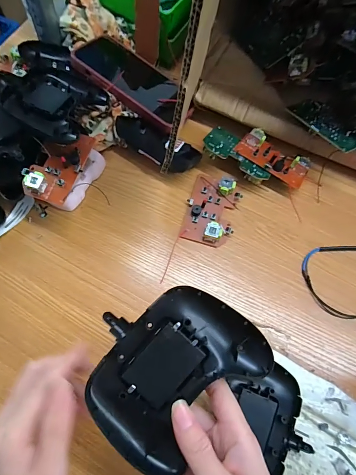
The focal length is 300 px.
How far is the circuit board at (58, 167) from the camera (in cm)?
33.2
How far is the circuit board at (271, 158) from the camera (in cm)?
37.3
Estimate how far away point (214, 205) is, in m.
0.351
